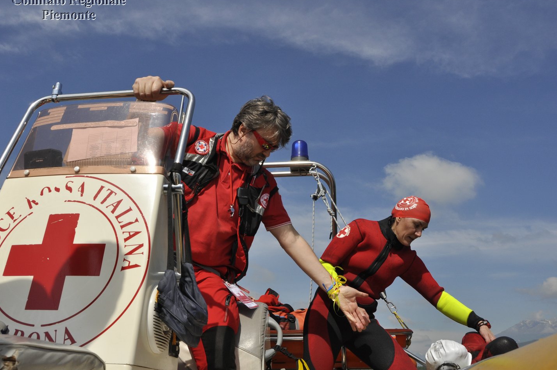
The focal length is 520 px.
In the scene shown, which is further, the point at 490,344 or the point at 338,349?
the point at 338,349

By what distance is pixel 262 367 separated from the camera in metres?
2.34

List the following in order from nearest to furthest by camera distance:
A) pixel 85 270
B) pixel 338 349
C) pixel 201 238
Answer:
1. pixel 85 270
2. pixel 201 238
3. pixel 338 349

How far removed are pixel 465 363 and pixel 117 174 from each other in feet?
5.56

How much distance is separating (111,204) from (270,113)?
3.06ft

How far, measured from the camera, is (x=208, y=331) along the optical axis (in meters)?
2.25

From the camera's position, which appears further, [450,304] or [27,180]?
[450,304]

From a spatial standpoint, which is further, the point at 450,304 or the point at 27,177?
the point at 450,304

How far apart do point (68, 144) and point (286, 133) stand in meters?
1.03

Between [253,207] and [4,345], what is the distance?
4.67 ft

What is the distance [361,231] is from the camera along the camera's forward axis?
3005mm

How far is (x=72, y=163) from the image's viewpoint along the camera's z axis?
7.18 feet

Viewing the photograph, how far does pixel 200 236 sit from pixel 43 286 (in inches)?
28.2

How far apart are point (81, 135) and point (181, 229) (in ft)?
1.99

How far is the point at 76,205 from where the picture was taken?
6.76 feet

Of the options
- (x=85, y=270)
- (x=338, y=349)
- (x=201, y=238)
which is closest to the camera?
(x=85, y=270)

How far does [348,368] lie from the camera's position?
11.0 feet

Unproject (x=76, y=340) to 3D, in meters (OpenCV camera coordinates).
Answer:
(-0.72, 0.56, 1.83)

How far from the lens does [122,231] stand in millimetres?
2007

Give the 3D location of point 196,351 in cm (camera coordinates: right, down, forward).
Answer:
(-36, 73, 225)

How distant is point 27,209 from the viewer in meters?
2.09

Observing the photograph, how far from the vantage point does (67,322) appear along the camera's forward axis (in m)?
1.86

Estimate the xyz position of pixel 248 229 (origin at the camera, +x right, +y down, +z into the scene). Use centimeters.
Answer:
(-15, 22, 259)
